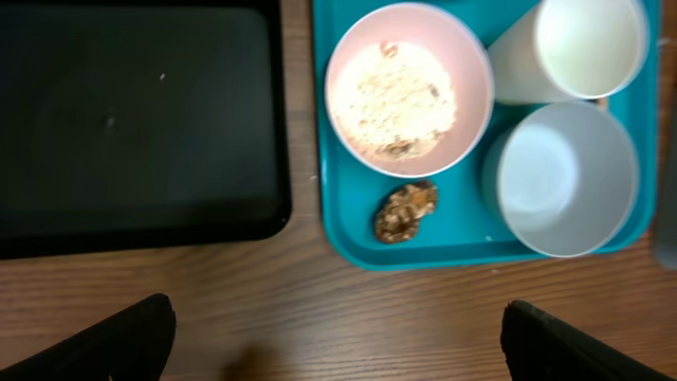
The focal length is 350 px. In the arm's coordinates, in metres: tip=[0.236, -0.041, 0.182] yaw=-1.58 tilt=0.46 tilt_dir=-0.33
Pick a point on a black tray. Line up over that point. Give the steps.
Black tray: pixel (144, 165)
Spot straight below the gripper: (301, 226)
Offset right in the image ~ -0.119 m
Offset up in the image ~ 0.047 m
Image right, in the arm's axes = (cos(yaw), sin(yaw)) = (cos(-1.58), sin(-1.58)) = (-0.009, -1.000)
Image up, in the arm's axes = (-sin(yaw), cos(yaw)) = (1.000, -0.009)
Move = offset right * image right + offset up * image up = -0.119 * (-0.009, -1.000) + 0.047 * (1.000, -0.009) = (0.048, 0.119) m
New position = tip + move = (0.236, -0.041) + (0.048, 0.119) = (0.284, 0.078) m
Length of the move = sqrt(0.048**2 + 0.119**2) = 0.128 m
Lined up already (within 0.02 m)? 0.128 >= 0.02, so no
